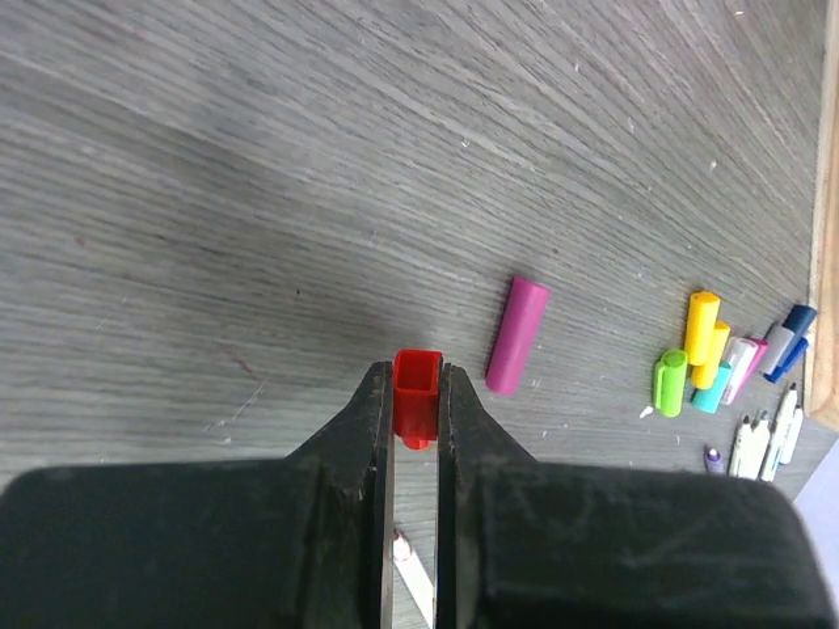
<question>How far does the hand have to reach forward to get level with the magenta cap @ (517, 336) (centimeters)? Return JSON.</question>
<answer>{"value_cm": 2.1}</answer>
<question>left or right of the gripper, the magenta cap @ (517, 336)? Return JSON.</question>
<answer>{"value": "right"}</answer>
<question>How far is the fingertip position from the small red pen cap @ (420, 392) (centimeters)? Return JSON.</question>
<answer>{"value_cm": 2.5}</answer>
